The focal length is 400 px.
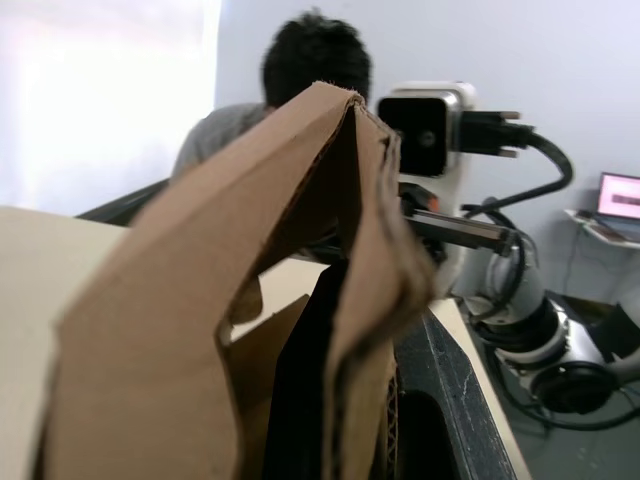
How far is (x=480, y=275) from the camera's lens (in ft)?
0.912

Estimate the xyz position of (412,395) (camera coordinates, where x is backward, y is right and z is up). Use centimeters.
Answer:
(-6.3, 1.5, -2.5)

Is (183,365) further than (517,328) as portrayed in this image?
No

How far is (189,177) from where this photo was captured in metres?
0.073

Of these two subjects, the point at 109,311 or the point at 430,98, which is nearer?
the point at 109,311

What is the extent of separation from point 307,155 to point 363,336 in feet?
0.099

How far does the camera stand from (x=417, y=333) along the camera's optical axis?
0.072m

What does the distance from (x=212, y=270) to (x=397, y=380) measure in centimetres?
3.5

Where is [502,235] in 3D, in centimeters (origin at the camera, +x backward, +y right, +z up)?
(-16.5, 7.7, 0.1)

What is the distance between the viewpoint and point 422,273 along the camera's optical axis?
0.198 ft

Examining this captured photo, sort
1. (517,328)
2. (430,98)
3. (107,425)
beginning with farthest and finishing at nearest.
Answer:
(517,328)
(430,98)
(107,425)

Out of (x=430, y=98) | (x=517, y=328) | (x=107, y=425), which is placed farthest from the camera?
(x=517, y=328)

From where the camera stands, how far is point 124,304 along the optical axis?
0.060 m

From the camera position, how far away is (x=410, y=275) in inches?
2.34

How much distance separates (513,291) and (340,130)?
0.265 metres

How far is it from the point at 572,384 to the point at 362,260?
0.361 metres

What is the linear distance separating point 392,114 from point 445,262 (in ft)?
0.275

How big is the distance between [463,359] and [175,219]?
0.182ft

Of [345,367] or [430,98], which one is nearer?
[345,367]

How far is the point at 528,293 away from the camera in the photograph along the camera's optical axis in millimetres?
298

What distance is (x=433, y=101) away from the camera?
191mm

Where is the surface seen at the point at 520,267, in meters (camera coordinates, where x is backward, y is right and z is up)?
(-0.282, 0.144, -0.021)

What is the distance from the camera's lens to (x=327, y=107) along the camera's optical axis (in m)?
0.069
